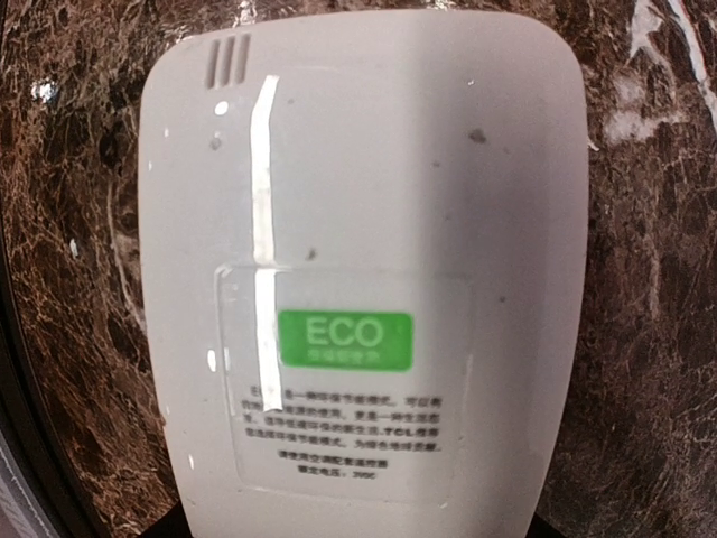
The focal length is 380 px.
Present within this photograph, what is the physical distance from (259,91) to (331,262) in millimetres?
25

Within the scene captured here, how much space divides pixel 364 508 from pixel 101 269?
0.309ft

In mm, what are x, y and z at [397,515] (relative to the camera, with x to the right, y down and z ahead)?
(8, 39, 52)

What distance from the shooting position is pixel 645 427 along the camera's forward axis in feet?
0.282

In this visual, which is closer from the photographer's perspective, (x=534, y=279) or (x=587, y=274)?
(x=534, y=279)

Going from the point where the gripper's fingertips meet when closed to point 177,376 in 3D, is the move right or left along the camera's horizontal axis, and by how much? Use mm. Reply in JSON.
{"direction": "left", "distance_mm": 27}

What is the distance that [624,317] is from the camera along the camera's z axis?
0.262 ft

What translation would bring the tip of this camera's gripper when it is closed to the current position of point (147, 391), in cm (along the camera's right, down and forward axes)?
(-6.3, -1.4, 1.0)

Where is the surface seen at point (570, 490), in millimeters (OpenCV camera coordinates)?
(71, 70, 94)

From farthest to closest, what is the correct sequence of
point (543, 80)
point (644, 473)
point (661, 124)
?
point (644, 473) > point (661, 124) > point (543, 80)

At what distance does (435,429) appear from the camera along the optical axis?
50mm

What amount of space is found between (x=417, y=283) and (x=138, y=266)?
0.265 feet

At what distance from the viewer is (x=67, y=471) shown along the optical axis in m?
0.126

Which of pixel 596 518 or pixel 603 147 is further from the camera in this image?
pixel 596 518

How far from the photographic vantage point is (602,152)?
72 mm

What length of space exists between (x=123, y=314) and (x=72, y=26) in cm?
9.2

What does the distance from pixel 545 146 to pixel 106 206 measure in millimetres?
104

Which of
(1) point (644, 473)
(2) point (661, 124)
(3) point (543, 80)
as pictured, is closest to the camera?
(3) point (543, 80)

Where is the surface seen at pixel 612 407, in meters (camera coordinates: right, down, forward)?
(0.074, 0.039, 0.086)

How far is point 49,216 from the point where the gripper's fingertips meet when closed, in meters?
0.117

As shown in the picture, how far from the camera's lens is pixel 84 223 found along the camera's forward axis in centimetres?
9.4

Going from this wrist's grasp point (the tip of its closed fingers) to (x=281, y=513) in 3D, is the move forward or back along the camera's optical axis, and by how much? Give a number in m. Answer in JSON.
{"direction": "back", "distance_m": 0.038}

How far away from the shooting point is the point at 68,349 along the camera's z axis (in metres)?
0.106

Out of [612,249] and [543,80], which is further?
[612,249]

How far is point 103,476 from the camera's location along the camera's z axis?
121 millimetres

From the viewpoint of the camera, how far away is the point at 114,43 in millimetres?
80
